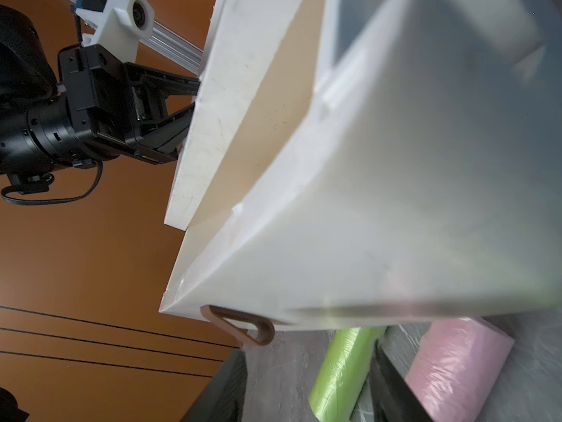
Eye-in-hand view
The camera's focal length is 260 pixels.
Query: A horizontal scan of the image sees the plain pink roll at column 465, row 348 before the green roll at column 342, row 375. At which edge, left or right, does the scan finish?
Result: left
Query: A speaker who always confuses left and right asks for 'the left one' of the plain pink roll at column 465, row 348 and the green roll at column 342, row 375 in this picture. Which do they actually want, the plain pink roll at column 465, row 348 or the green roll at column 342, row 375?
Result: the plain pink roll
